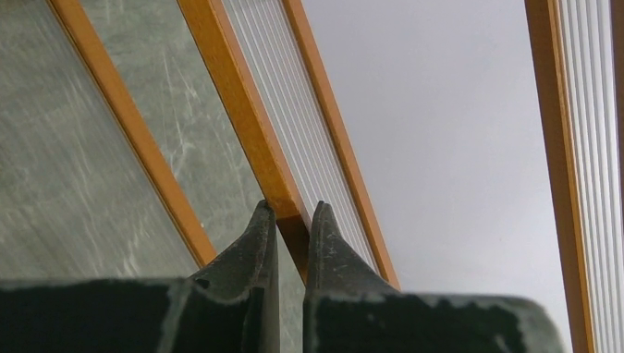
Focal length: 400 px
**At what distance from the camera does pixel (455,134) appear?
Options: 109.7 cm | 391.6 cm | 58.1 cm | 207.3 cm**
58.1 cm

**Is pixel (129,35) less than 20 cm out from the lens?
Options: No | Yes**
No

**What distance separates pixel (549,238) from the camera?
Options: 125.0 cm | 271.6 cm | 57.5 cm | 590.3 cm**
57.5 cm

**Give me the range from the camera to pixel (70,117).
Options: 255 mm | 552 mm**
255 mm

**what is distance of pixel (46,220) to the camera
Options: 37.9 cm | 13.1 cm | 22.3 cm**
22.3 cm

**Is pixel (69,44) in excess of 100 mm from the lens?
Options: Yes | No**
Yes

